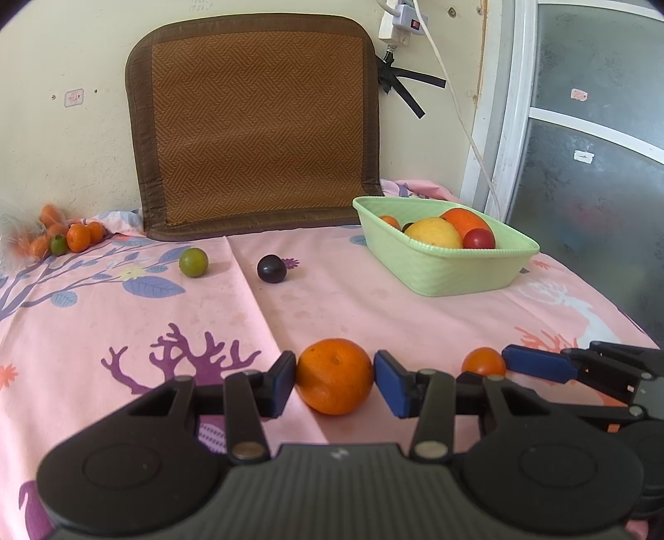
Edge to edge, how wide is the orange at pixel [334, 384] in cm? A rough figure will do. Just the number.
=> 4
Could a parallel gripper set to 1.1 cm close around the dark plum at pixel [271, 269]? Return a boolean.
=> false
what's the real distance the dark plum at pixel [271, 269] to the green fruit at pixel [193, 262]
Report lengths in cm. A rough figure will do. Just the number.
=> 7
What's the distance between the woven brown mat at pixel [257, 125] and the orange at pixel [334, 384] in cm? A rough figure will do. Just the number.
=> 39
Which object has the greater depth, the orange at pixel [334, 384] or the green fruit at pixel [193, 262]?
=> green fruit
Please report the distance between the lens and the dark plum at pixel [271, 269]. Report lengths in cm. A rough figure will do. Just the number.
=> 26
